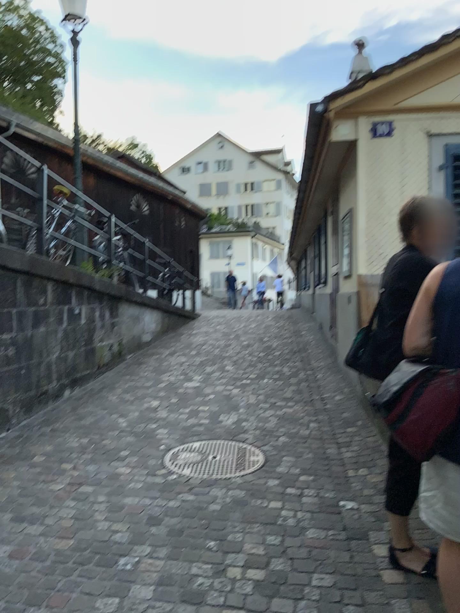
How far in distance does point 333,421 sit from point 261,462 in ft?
3.84

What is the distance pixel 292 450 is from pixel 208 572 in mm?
1664

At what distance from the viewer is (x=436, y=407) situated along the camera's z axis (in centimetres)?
159

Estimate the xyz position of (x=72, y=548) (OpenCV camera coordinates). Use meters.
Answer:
(-0.77, 1.21, 2.48)

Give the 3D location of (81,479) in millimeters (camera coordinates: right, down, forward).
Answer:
(-959, 1165, 3309)

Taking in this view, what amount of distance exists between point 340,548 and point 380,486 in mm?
825

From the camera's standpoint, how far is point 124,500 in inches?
118

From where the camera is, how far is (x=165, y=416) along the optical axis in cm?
468

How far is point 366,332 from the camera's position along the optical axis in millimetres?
2338

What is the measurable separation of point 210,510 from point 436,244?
6.16ft

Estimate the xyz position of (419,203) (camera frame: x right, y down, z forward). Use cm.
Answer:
(83, -42, 223)

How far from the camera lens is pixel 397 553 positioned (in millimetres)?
2330

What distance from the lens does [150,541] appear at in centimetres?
256

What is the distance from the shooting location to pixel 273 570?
7.61ft

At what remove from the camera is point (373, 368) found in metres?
2.37

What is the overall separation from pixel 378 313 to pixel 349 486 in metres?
1.47

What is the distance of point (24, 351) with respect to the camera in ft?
15.1
